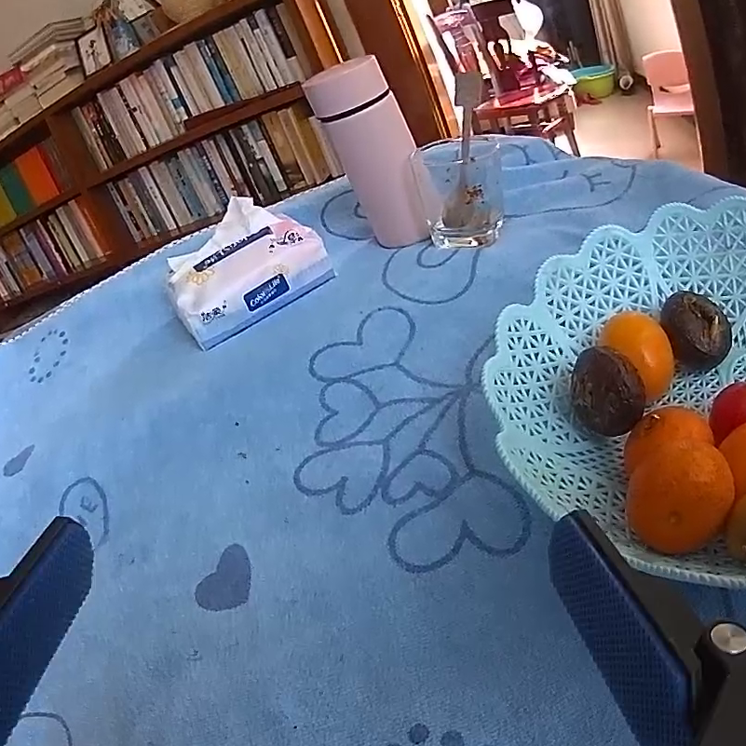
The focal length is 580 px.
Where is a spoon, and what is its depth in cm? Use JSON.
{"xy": [457, 198], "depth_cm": 42.1}
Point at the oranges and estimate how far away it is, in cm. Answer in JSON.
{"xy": [681, 496], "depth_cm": 15.2}
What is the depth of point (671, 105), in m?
2.250
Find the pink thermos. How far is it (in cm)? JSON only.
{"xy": [359, 161], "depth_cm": 44.3}
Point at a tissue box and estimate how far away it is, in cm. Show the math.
Position in the image: (248, 287)
Edges: (172, 302), (303, 224)
Apparent size = sqrt((303 - 172)**2 + (302 - 224)**2) = 152 px
True size ~ 12.5 cm
Distance from the camera = focal length * true size / apparent size = 580 * 12.5 / 152 = 47.7 cm
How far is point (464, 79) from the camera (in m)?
0.435
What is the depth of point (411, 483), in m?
0.264
